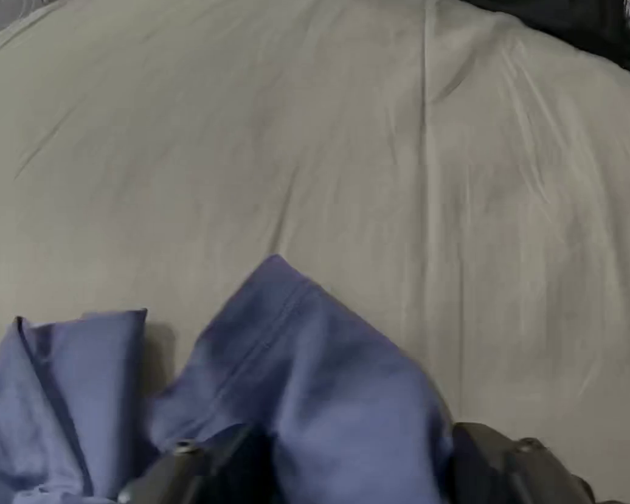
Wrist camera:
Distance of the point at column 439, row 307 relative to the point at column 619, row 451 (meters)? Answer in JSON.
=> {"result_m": 0.090}
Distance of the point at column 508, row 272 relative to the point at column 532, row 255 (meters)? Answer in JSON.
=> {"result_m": 0.015}
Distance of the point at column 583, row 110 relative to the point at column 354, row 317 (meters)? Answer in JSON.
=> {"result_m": 0.206}
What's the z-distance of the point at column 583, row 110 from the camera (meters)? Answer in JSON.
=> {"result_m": 0.167}
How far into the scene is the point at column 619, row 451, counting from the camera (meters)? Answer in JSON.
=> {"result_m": 0.075}
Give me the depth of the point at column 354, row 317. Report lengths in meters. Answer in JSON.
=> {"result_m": 0.105}
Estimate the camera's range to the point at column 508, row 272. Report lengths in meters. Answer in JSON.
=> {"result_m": 0.113}
